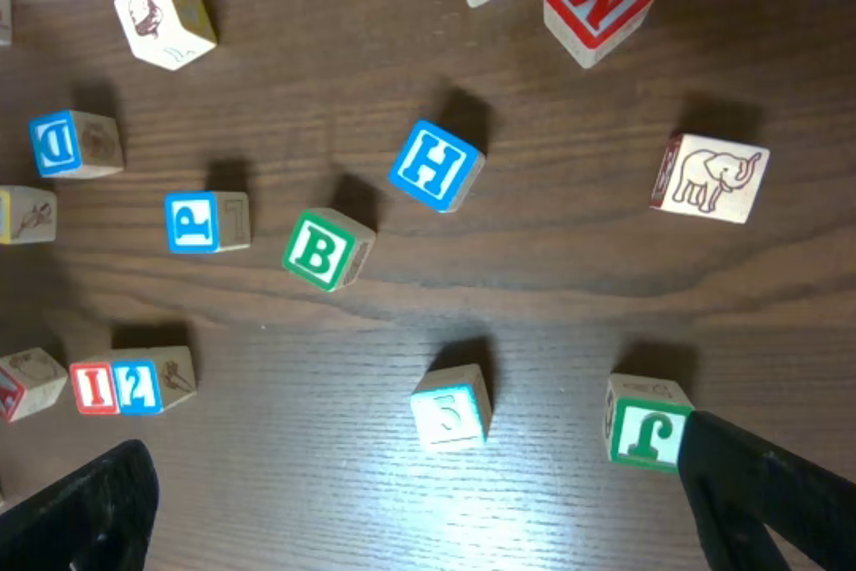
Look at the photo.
(1) Compute the x-y correction (end-effector frame, no approach) needed to point the gripper at the blue-edged cube seen at (x=75, y=135). Measure in inches. Number only. Use signs: + is right and up.
Solution: (-6.8, 1.2)
(2) Compute the x-y correction (end-effector frame, no approach) needed to point the gripper at the elephant block seen at (x=712, y=167). Measure in inches. Number only. Positive means right and up.
Solution: (4.5, 1.2)
(3) Give the along-axis distance from the fingertip plane to the elephant block seen at (x=712, y=167). Measure in inches. Number only.
Solution: 4.8
